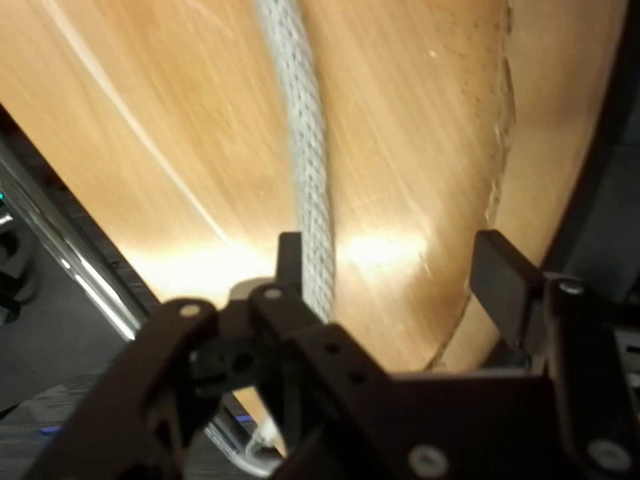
<question>Which is the closer of the two, pixel (377, 395) or pixel (185, 97)?</question>
<answer>Pixel (377, 395).</answer>
<question>Depth estimate for pixel (134, 109), please. (Unit: cm)</question>
<answer>26.3 cm.</answer>
<question>Pixel (595, 440) vs pixel (436, 47): is the first one nearer the camera? (Y/N)</question>
<answer>Y.</answer>
<question>For this image, determine the depth of pixel (513, 183). (Unit: cm)</question>
<answer>25.1 cm.</answer>
<question>Estimate how far from the lens pixel (343, 129) is. (Unit: cm)</question>
<answer>25.5 cm.</answer>
<question>how far apart pixel (513, 183) and pixel (436, 47)
(Unit: cm)</question>
<answer>7.9 cm.</answer>
